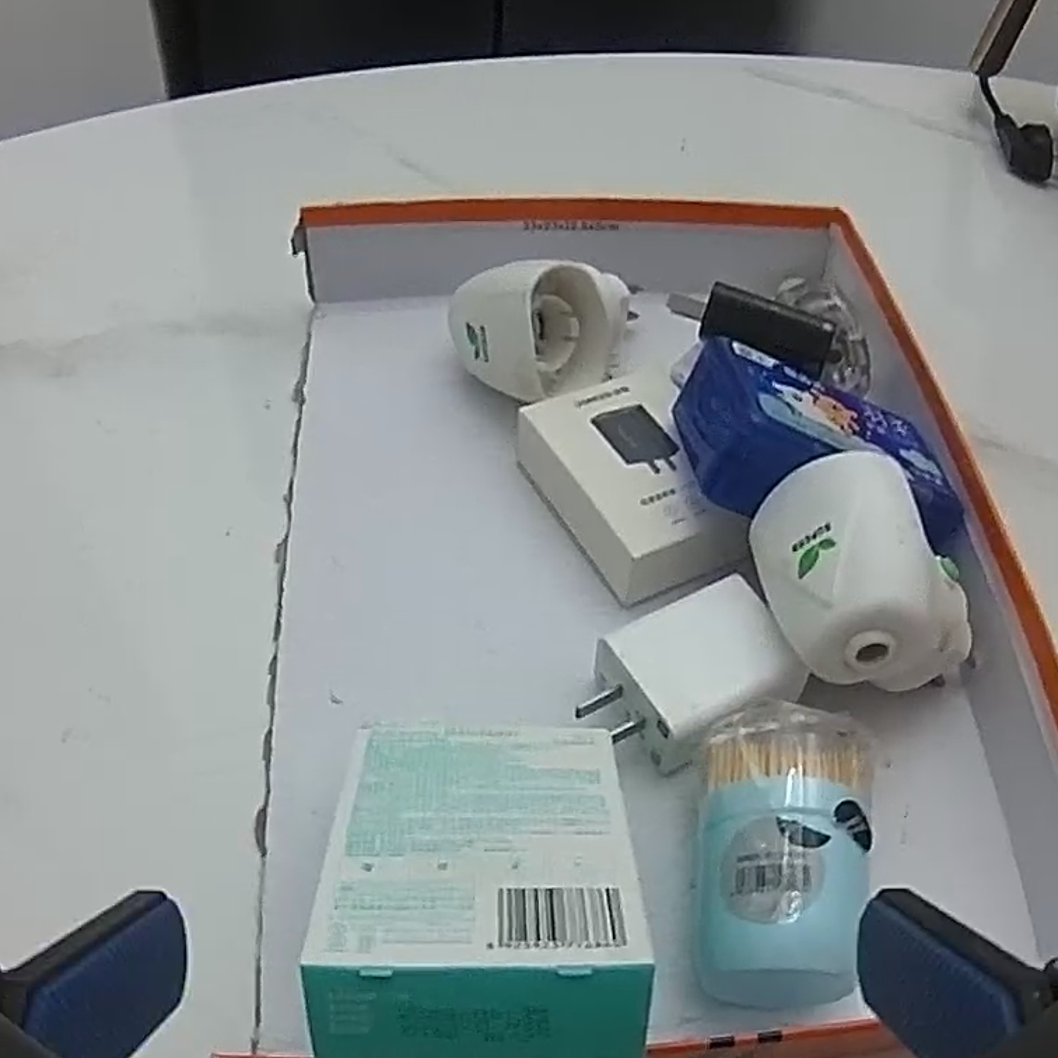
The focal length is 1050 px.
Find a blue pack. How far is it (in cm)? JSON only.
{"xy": [796, 430], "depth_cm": 29.9}
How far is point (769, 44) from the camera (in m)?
1.329
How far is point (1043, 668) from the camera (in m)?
0.280
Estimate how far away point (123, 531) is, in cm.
35.6
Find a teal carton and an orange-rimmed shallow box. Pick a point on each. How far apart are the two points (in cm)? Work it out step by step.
Teal carton: pixel (479, 899), depth ≈ 21.5 cm
Orange-rimmed shallow box: pixel (988, 546), depth ≈ 30.8 cm
Difference in the image plane ≈ 17.8 cm
Depth difference = 30.8 − 21.5 = 9.3 cm
Straight-line distance = √(difference in the image plane² + depth difference²) = √(17.8² + 9.3²) = 20.1 cm
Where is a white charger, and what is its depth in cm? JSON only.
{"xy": [703, 676], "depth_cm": 29.4}
